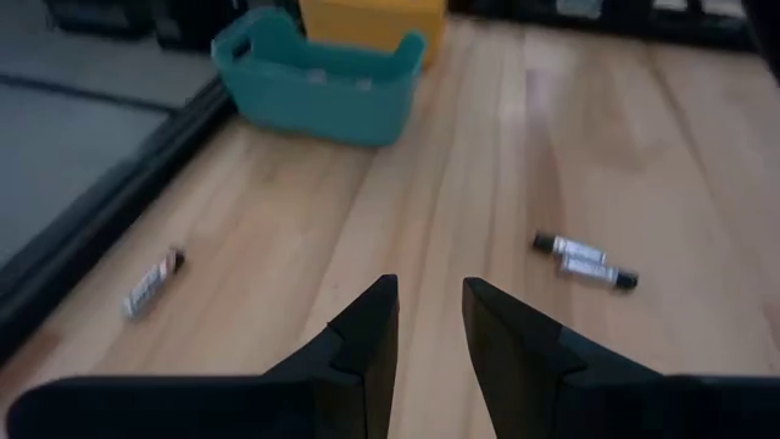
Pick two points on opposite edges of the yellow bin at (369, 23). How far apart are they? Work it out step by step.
Actual size ≈ 13.5 cm
Edge pixels: (307, 32), (441, 32)
Size in the image = 441 − 307 = 134 px
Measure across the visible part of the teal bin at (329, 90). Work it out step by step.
Actual size ≈ 14.6 cm
Edge pixels: (213, 59), (414, 92)
Size in the image = √((414 − 213)² + (92 − 59)²) = 204 px
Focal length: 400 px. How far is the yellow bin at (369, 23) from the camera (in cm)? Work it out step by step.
Distance from the camera = focal length × actual size / size in the image = 400 × 13.5 / 134 = 40.3 cm
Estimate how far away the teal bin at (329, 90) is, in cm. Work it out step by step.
Distance from the camera = focal length × actual size / size in the image = 400 × 14.6 / 204 = 28.6 cm
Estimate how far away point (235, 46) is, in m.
0.32
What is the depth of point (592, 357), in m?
0.06
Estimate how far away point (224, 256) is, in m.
0.24
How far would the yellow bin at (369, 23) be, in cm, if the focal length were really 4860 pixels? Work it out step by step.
Distance from the camera = focal length × actual size / size in the image = 4860 × 13.5 / 134 = 489.6 cm
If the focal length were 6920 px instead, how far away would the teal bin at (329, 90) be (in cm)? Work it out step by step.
Distance from the camera = focal length × actual size / size in the image = 6920 × 14.6 / 204 = 495.3 cm
